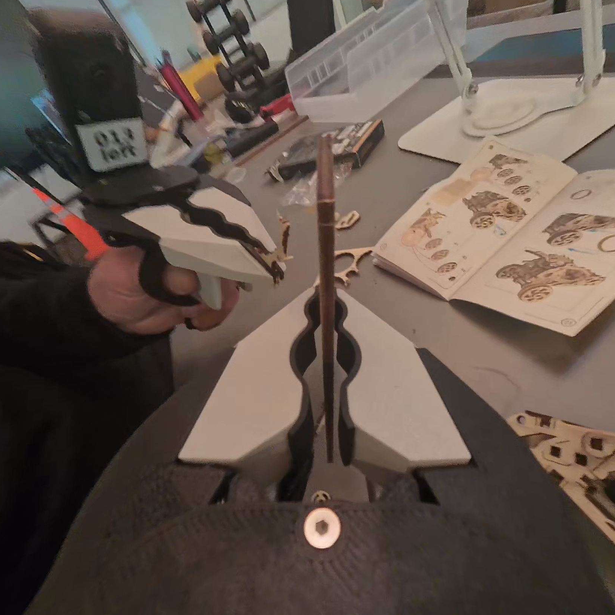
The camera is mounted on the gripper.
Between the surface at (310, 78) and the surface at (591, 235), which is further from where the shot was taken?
the surface at (310, 78)
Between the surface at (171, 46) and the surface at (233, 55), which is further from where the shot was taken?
the surface at (171, 46)
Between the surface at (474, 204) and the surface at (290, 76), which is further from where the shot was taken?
the surface at (290, 76)
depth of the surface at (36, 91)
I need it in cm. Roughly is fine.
around 277 centimetres
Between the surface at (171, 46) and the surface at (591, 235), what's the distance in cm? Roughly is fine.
around 545 centimetres
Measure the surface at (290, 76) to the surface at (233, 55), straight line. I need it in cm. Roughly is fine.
around 68 centimetres
